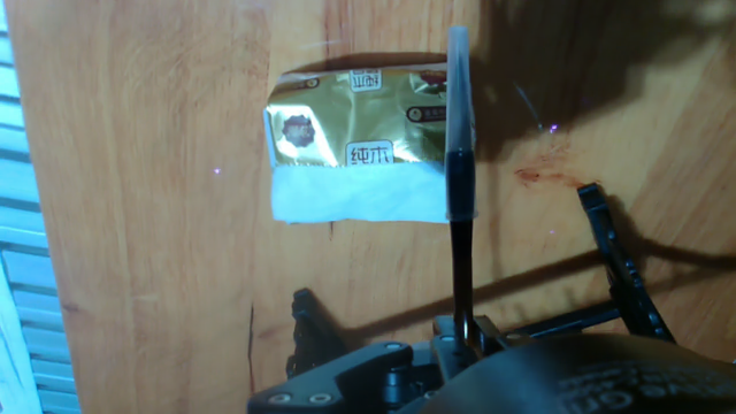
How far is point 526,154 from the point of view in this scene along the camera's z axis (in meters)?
0.367

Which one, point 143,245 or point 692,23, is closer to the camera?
point 692,23

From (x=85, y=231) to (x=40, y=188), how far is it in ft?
0.150

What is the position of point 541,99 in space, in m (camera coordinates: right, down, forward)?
(0.109, -0.073, 0.344)

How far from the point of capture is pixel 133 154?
14.84 inches

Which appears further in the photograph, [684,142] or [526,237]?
[526,237]

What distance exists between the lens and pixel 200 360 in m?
0.496

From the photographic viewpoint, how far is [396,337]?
0.471 m

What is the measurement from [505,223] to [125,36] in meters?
0.293

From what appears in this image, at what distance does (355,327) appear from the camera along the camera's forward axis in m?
0.468

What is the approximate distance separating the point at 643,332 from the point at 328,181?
0.203 m

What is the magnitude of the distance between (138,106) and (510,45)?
9.82 inches

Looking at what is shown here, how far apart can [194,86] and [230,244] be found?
0.431ft

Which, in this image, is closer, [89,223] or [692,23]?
[692,23]

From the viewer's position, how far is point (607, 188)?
1.249 feet

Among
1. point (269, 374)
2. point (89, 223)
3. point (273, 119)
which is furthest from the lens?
point (269, 374)

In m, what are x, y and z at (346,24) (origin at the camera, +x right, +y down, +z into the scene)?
(-0.018, -0.114, 0.321)

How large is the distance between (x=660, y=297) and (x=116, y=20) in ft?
1.500

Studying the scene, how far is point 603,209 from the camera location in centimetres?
36.4

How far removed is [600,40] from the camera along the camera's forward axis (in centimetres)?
32.3

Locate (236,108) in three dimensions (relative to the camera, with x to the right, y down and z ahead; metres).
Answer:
(-0.095, -0.068, 0.354)

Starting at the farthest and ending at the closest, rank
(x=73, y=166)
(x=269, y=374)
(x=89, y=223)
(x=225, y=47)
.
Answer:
(x=269, y=374) → (x=89, y=223) → (x=73, y=166) → (x=225, y=47)

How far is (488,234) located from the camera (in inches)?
15.99
